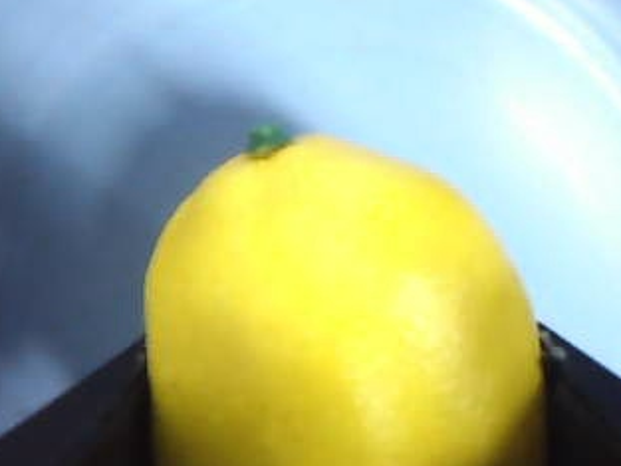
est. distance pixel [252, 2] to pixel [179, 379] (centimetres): 11.5
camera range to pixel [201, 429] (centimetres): 10.7
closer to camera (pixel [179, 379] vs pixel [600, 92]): pixel [179, 379]
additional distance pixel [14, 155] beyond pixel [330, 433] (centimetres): 8.4
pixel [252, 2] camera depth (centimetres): 20.1
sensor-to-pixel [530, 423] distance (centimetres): 11.1
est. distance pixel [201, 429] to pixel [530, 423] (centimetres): 4.0
